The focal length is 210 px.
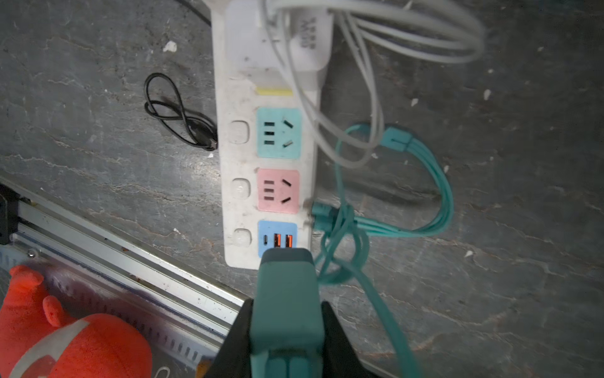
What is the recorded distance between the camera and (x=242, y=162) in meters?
0.170

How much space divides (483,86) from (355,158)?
0.338 feet

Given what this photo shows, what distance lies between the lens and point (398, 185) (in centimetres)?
18.5

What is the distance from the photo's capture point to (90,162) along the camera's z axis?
0.223 m

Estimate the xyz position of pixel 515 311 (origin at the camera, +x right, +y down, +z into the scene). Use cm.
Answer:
(21.5, 10.9, 20.1)

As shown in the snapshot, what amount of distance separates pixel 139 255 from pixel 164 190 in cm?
9.1

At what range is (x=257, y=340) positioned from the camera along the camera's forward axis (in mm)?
71

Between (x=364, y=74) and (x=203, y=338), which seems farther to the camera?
(x=203, y=338)

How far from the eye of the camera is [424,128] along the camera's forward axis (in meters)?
0.171

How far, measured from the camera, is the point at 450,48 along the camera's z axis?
6.08 inches

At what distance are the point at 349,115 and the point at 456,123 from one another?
0.083 metres

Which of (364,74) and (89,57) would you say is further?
(89,57)

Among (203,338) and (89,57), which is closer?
(89,57)

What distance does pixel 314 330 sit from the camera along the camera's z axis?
0.236 ft

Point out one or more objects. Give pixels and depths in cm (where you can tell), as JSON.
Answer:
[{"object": "white charger", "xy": [245, 47], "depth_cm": 9.9}, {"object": "blue USB block", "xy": [278, 241], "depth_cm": 18.5}, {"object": "teal plug", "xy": [285, 295]}]

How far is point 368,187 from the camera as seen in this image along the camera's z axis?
0.190m

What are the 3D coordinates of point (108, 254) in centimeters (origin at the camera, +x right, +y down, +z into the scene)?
(-21.6, 7.3, 25.3)

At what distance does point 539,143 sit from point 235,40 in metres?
0.229
